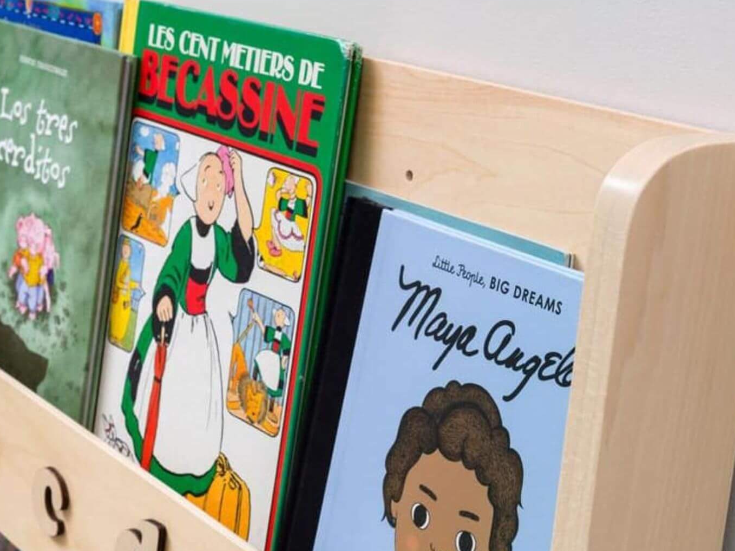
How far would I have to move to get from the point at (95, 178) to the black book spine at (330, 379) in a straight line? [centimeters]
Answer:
20 centimeters
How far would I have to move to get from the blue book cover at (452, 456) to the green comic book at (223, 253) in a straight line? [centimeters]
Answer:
18 centimeters
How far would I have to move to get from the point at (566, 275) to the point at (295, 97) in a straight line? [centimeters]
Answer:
18 centimeters
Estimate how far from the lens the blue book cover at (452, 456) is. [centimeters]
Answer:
80 centimeters
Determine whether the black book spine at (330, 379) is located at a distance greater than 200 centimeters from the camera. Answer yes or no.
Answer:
no
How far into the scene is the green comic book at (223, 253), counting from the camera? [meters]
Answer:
0.91 meters
